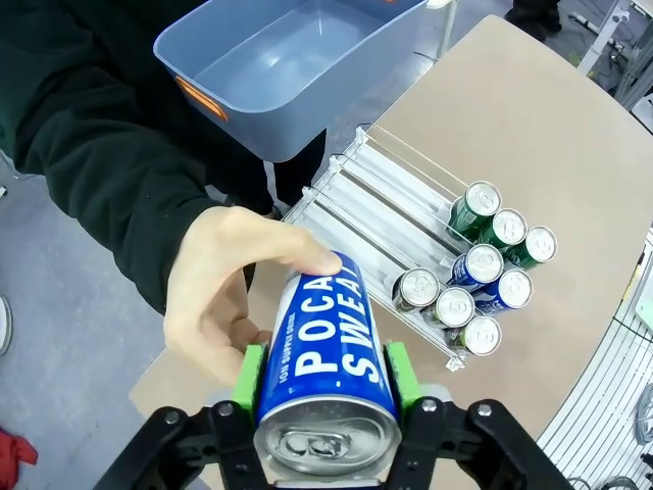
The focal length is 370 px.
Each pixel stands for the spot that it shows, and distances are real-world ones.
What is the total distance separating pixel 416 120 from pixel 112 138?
0.56 meters

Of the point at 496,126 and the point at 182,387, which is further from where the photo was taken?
the point at 496,126

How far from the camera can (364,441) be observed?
10.5 cm

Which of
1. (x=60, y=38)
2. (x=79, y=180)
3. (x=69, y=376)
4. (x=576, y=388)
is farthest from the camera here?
(x=69, y=376)

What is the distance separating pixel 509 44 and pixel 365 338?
88.2 centimetres

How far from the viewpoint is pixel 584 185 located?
1.990ft

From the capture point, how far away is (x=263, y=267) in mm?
617

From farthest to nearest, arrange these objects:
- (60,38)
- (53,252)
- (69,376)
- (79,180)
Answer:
(53,252), (69,376), (60,38), (79,180)

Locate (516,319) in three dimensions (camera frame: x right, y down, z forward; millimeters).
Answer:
(322, 121, 559)

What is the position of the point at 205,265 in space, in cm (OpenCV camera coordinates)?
(-6.4, 1.0, 18.5)

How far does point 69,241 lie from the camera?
1.65 meters

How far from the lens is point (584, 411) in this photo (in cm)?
61.4

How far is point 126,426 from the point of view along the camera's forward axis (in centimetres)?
138.5

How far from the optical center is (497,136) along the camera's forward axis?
0.65 metres

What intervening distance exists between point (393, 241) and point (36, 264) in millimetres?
2060

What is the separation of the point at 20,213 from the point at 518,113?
2.58 m

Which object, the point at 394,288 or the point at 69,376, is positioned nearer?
the point at 394,288

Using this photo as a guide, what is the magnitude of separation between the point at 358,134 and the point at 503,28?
1.715ft

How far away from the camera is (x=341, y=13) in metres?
0.44

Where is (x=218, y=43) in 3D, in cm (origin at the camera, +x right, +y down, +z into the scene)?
(-13.6, -25.6, 39.8)

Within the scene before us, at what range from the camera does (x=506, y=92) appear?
670mm

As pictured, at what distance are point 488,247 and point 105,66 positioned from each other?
53.5 centimetres

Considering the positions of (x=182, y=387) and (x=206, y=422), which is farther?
(x=182, y=387)
